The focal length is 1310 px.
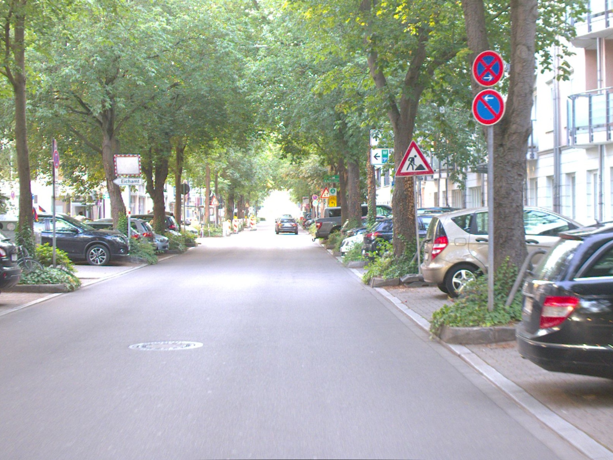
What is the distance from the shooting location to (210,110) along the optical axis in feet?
180

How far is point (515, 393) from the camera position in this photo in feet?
35.6

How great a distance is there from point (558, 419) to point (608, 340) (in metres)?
0.96

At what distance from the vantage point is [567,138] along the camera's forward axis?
41.0m

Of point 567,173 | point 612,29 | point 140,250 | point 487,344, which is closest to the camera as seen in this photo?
point 487,344

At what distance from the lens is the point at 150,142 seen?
50.0 meters

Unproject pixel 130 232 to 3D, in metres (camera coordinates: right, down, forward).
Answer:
(-5.71, 0.09, 42.61)

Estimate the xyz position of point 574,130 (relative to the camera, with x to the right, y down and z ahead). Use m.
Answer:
(8.28, -3.06, 40.53)

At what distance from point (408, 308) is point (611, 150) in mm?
16467

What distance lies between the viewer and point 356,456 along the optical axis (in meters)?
7.94

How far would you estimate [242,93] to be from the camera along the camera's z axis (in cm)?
5087

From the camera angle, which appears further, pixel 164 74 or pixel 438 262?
pixel 164 74

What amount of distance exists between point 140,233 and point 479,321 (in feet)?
100

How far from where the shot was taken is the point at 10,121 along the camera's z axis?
4314 cm

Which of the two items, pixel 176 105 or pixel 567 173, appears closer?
pixel 567 173

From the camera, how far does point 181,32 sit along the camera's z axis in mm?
40696

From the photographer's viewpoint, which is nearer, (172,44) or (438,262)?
(438,262)

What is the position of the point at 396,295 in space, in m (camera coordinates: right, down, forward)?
(1.58, 1.15, 23.14)

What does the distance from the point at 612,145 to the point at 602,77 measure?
2.86 m

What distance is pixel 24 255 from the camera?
23725 millimetres

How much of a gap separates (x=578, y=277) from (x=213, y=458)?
376 centimetres

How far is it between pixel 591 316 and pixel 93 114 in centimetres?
3700

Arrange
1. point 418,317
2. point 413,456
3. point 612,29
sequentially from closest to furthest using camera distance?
point 413,456 → point 418,317 → point 612,29
